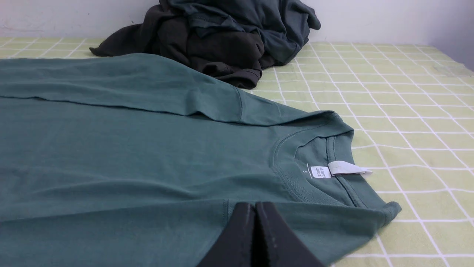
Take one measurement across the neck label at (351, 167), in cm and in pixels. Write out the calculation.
Actual size ≈ 4.3 cm
Endpoints: (328, 167), (366, 168)
Size in pixels = √((366 - 328)² + (168 - 167)²) = 38 px
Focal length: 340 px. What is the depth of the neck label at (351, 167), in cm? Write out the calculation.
Distance = focal length · actual size / size in pixels = 340 · 4.3 / 38 = 38.5 cm
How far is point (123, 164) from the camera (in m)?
0.366
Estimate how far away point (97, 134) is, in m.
0.409
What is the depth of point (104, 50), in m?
0.651
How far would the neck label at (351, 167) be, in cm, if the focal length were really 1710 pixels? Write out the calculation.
Distance = focal length · actual size / size in pixels = 1710 · 4.3 / 38 = 193.5 cm
